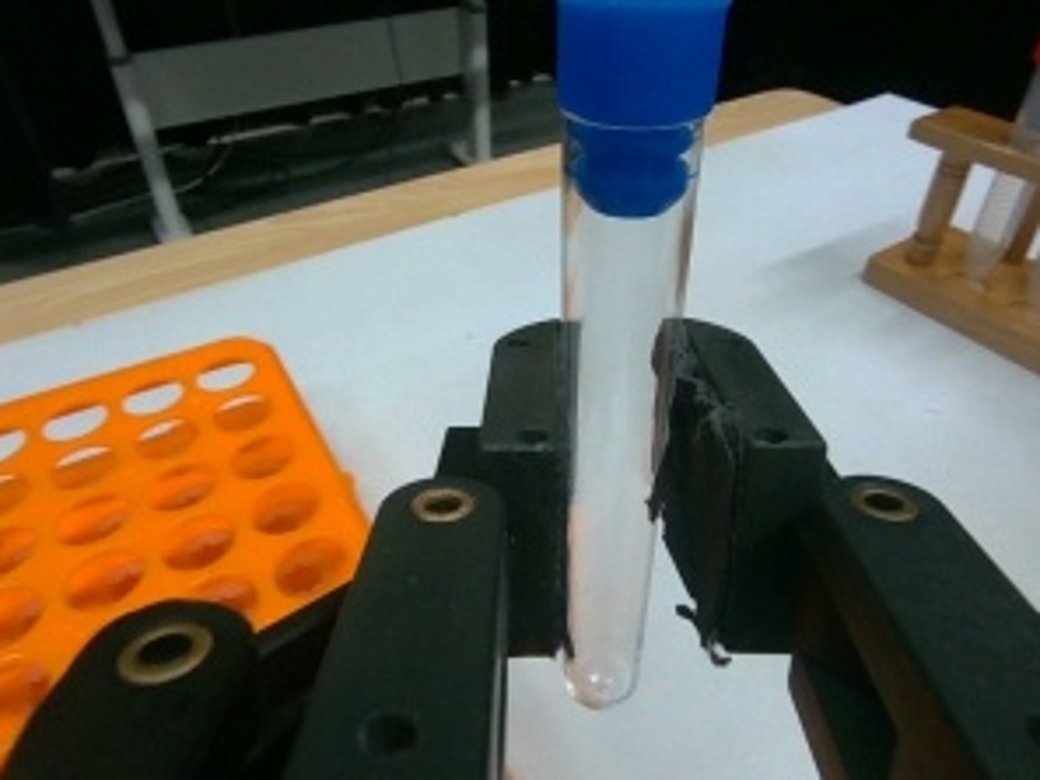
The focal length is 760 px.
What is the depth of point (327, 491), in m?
0.21
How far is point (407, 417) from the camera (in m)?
0.30
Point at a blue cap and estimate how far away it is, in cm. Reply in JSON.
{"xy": [635, 29], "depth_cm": 5.7}
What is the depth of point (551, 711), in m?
0.21
